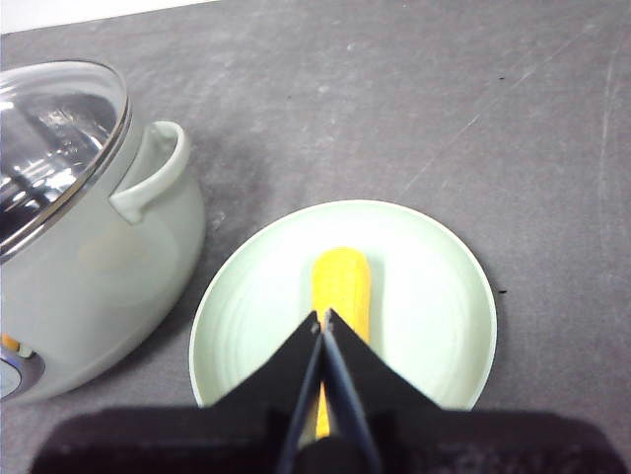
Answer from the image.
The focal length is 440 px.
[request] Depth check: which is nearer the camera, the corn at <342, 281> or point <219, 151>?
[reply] corn at <342, 281>
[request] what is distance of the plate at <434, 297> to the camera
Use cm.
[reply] 30.5
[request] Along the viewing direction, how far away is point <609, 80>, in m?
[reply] 0.402
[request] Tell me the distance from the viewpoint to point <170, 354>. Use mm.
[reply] 333
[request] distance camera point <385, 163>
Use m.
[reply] 0.404
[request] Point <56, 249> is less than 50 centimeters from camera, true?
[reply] Yes.
